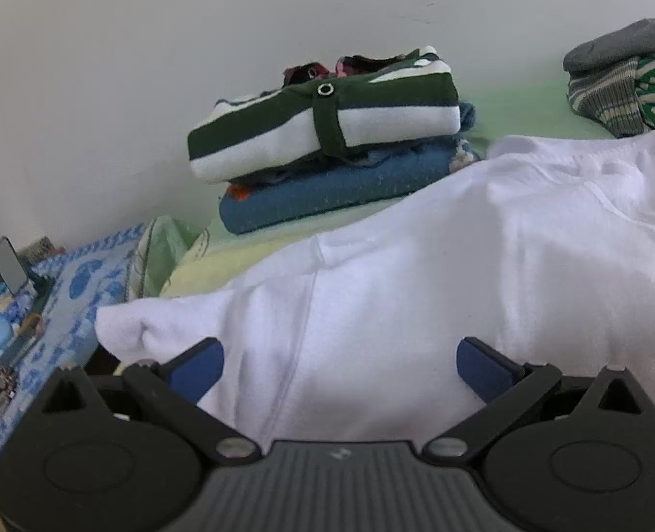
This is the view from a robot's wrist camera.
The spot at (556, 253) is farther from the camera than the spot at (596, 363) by 0.045 meters.
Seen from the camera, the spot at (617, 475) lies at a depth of 0.039 meters.
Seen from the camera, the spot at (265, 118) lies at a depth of 0.254 meters.
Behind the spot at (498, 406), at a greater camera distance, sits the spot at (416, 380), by 0.072 meters.
